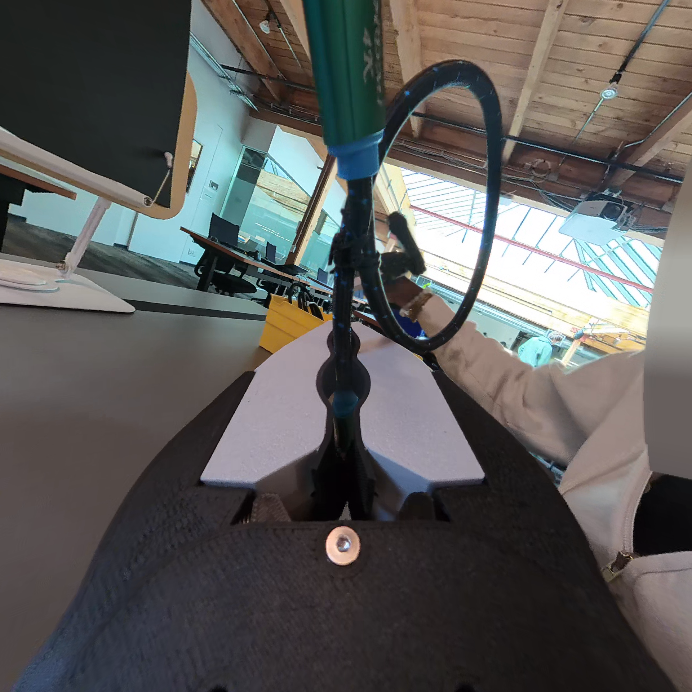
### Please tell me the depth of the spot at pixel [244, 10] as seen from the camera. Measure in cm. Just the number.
363.0

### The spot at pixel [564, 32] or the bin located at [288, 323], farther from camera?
spot at pixel [564, 32]

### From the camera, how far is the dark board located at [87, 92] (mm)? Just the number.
340

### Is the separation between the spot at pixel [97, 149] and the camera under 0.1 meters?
No

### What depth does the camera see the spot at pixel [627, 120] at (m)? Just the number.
2.811

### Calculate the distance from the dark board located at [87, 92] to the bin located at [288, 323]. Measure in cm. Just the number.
37.5

